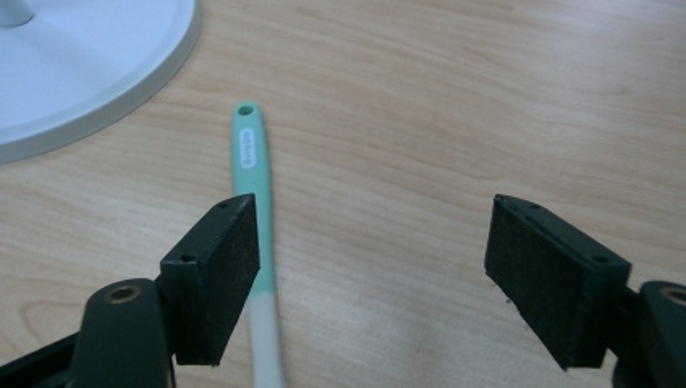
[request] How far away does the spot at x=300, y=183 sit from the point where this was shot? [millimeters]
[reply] 168 mm, roughly.
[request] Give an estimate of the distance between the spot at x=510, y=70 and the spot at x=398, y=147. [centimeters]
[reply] roughly 9.7 cm
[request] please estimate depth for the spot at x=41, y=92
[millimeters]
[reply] 181 mm or so.
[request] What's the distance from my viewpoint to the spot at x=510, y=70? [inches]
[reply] Maybe 8.4 in.
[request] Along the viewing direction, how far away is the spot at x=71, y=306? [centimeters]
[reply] It's 13.6 cm away.
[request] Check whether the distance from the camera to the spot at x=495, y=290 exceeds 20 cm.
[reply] no
